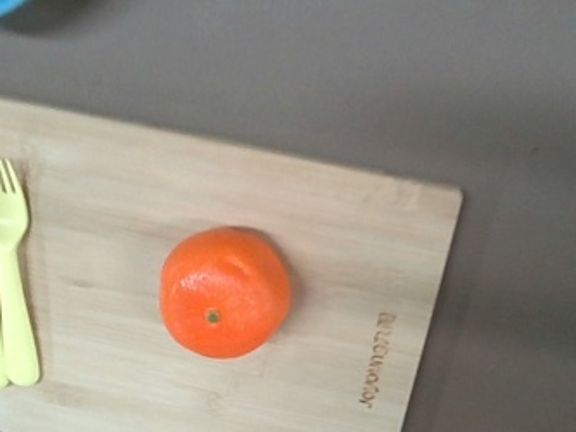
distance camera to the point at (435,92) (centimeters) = 38.8
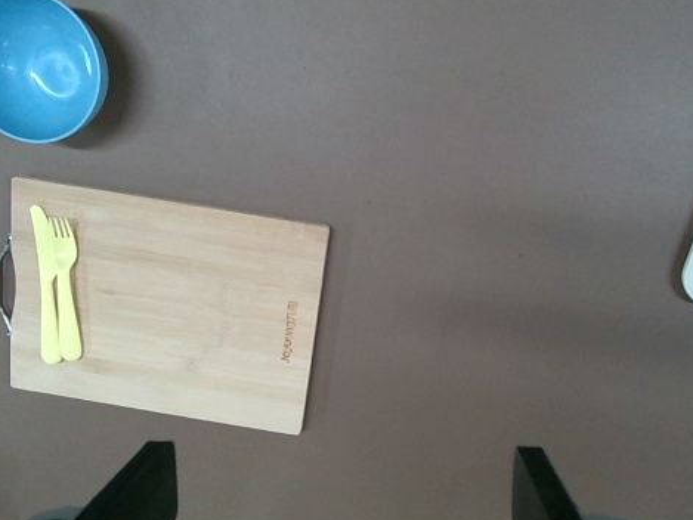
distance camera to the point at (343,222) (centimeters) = 59.9
